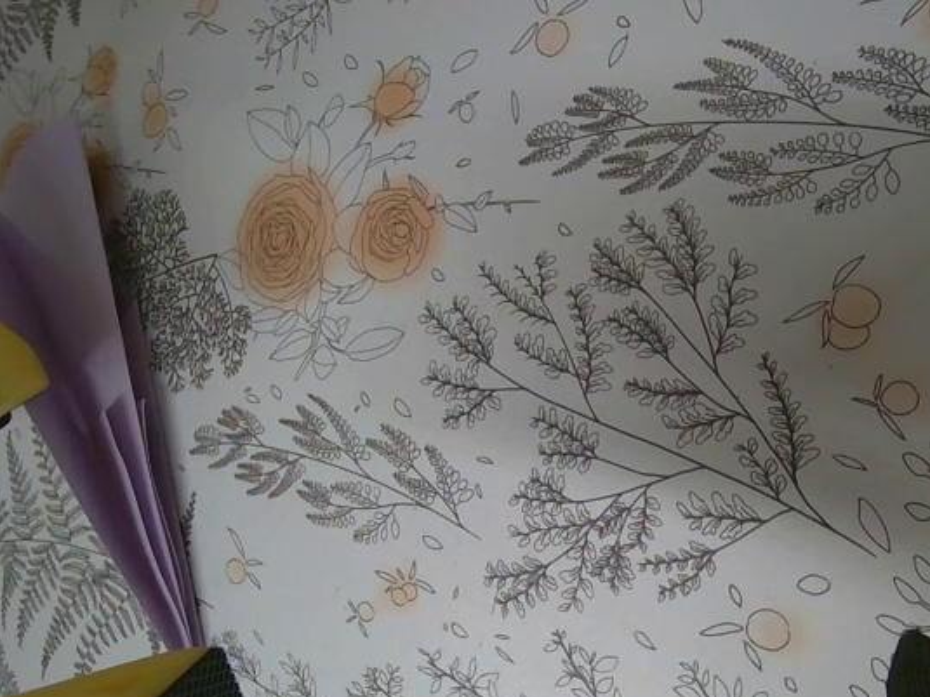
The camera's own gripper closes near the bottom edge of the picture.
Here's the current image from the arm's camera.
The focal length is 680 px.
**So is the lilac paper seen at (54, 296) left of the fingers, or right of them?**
left

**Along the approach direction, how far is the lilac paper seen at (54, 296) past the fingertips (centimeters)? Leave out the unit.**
17.1

